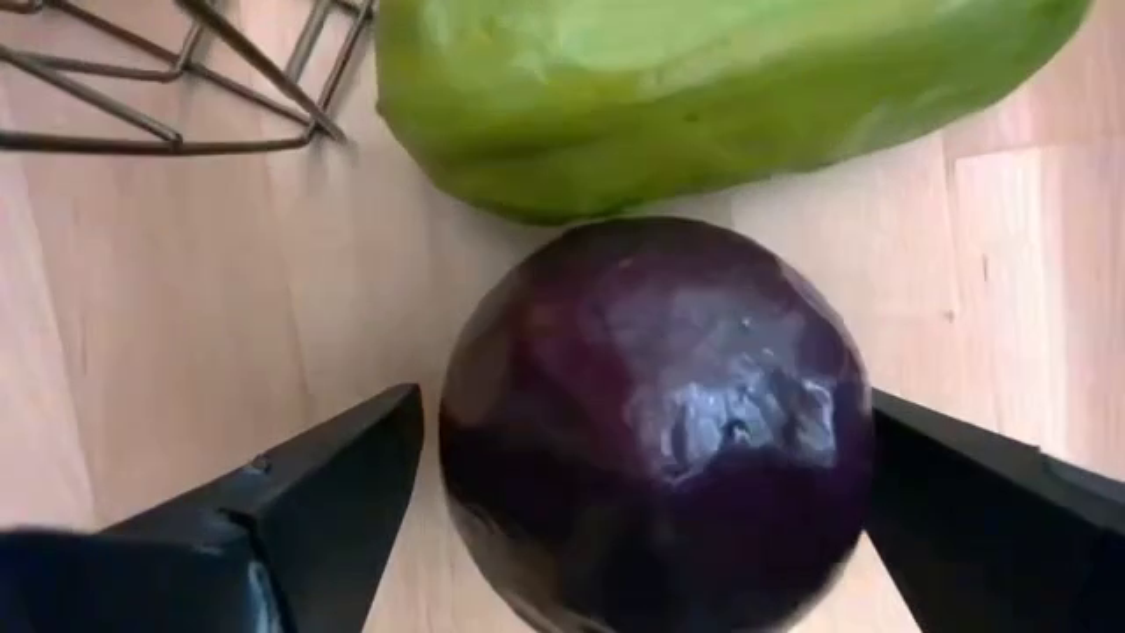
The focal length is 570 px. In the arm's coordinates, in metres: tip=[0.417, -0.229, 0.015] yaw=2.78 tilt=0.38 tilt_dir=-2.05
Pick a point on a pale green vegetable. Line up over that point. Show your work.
Pale green vegetable: pixel (575, 108)
Where the gripper would land: (618, 414)
Error right in the image ≈ -0.010 m
Error up in the image ≈ 0.046 m
Image right, in the arm's axes = (cos(yaw), sin(yaw)) = (cos(2.78), sin(2.78)) = (-0.935, 0.354)
Image up, in the arm's axes = (-sin(yaw), cos(yaw)) = (-0.354, -0.935)
Move = error right × image right + error up × image up = -0.010 × (-0.935, 0.354) + 0.046 × (-0.354, -0.935) = (-0.007, -0.047) m
New position = tip + move = (0.417, -0.229) + (-0.007, -0.047) = (0.410, -0.276) m
Distance to move = √((-0.007)² + (-0.047)²) = 0.048 m
Lined up before moving (within 0.02 m)? 0.048 ≥ 0.02, so no
